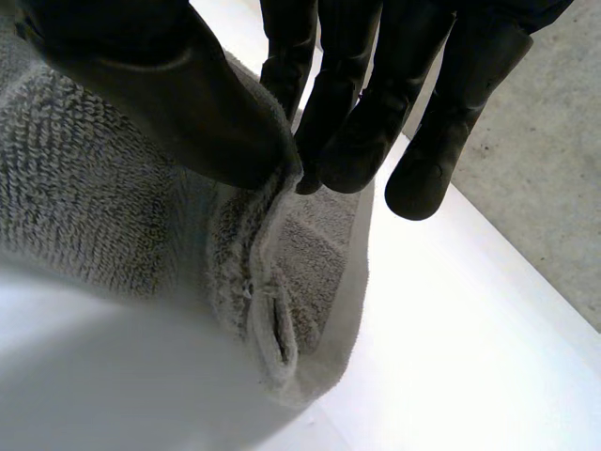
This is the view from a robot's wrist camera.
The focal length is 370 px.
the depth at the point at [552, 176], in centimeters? The depth is 55.4 centimeters.
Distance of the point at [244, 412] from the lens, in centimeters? 15.2 centimeters from the camera.
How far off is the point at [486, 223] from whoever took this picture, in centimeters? Maybe 60.1 centimeters.
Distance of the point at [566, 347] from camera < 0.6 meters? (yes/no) Yes
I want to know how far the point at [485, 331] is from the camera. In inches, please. It's 13.3 inches away.
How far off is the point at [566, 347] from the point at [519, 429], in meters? About 0.237 meters apart.
